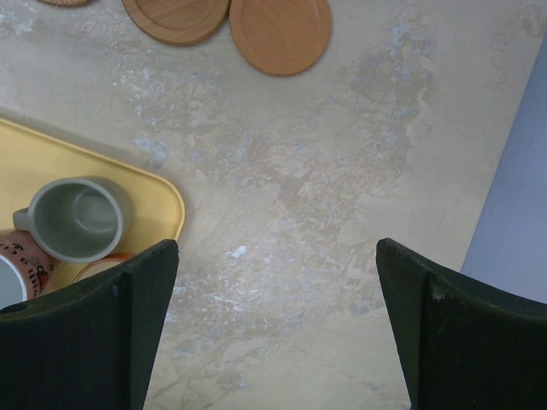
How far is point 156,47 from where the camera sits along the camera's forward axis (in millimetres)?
286

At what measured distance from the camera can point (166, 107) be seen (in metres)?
0.296

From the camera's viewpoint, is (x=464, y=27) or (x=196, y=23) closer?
(x=196, y=23)

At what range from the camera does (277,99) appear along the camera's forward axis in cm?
31.0

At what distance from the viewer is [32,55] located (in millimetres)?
273

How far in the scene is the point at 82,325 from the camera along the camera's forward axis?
0.078 metres

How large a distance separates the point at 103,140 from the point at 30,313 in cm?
26.0

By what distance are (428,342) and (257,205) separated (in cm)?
24.1

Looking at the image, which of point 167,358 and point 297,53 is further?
point 167,358

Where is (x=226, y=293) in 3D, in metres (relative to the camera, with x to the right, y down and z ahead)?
(-0.053, 0.085, 0.339)

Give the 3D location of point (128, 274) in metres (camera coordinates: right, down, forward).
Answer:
(-0.046, 0.020, 0.102)

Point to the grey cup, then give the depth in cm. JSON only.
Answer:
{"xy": [78, 220], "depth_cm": 29.1}

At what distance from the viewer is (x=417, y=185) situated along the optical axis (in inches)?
13.73

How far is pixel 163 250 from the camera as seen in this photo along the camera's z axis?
0.433ft

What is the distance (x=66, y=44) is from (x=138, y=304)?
271 mm

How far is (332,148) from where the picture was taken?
1.073 ft

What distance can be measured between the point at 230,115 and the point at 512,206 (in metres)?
0.317

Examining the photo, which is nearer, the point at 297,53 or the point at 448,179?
the point at 297,53
